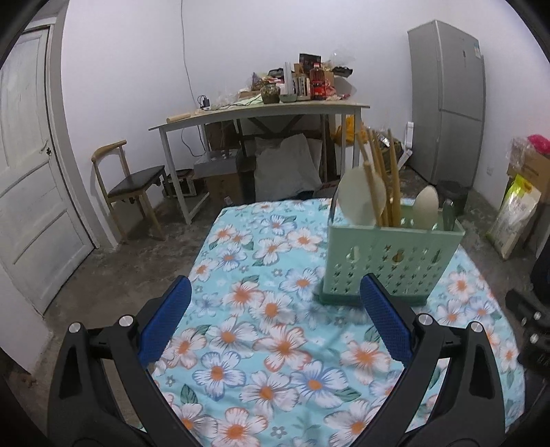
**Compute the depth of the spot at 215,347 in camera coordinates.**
The estimated depth of the spot at 215,347 from the camera is 23 centimetres.

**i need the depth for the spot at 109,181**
The distance from the camera to the spot at 109,181 is 115 centimetres.

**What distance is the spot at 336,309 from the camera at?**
The camera is separated from the spot at 336,309 by 28 centimetres.

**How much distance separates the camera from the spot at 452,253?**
The spot at 452,253 sits 20 centimetres from the camera.

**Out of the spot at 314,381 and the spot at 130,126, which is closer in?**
Between the spot at 130,126 and the spot at 314,381, the nearer to the camera turns out to be the spot at 314,381.

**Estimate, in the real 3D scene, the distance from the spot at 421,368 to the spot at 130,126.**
distance from the spot at 421,368 to the spot at 130,126 is roughly 192 centimetres

